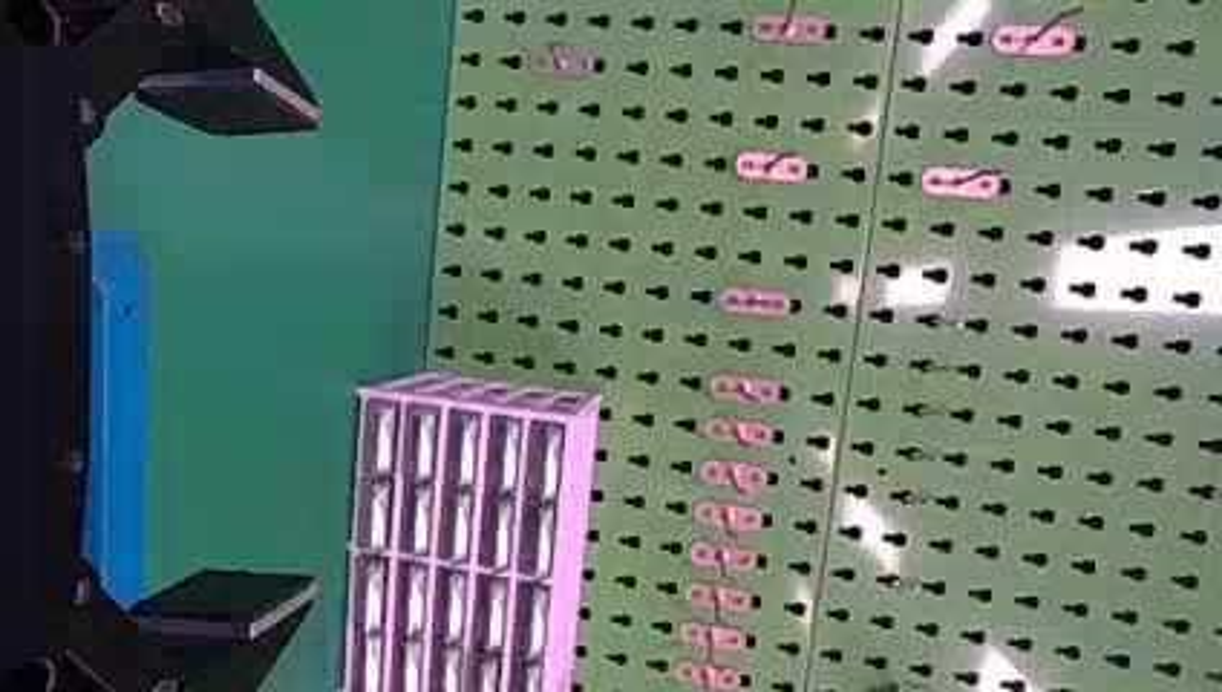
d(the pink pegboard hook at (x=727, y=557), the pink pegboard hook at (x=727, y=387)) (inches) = 8
